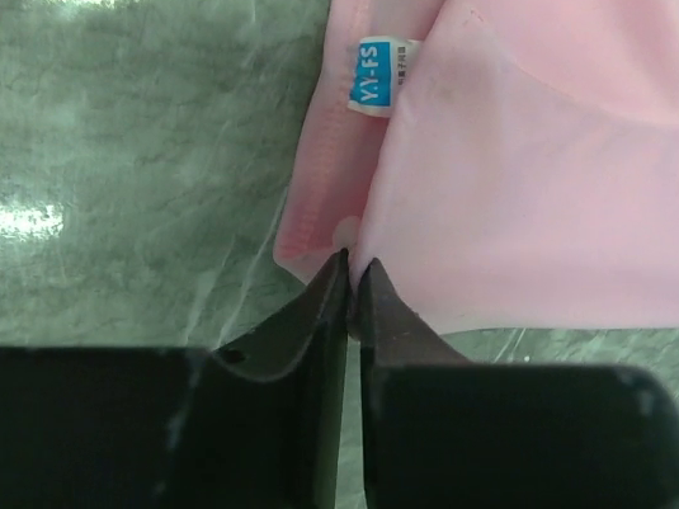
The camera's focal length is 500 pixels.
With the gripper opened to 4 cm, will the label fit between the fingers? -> yes
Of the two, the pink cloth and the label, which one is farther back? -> the pink cloth
